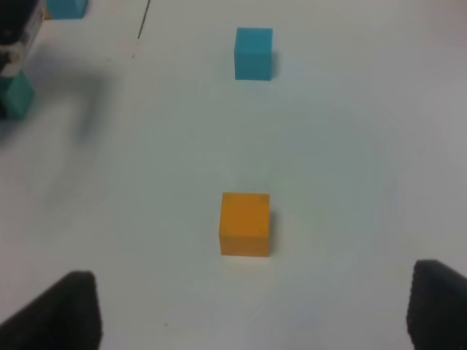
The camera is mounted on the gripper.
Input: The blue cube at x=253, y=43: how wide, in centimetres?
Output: 4.0 centimetres
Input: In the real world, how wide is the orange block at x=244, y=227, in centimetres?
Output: 3.9 centimetres
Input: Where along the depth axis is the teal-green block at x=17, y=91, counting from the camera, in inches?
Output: 18.5 inches
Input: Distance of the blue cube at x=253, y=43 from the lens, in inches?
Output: 19.2 inches
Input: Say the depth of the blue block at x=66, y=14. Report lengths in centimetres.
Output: 57.5 centimetres
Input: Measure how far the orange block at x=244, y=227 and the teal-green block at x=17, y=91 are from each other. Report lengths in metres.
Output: 0.293 metres
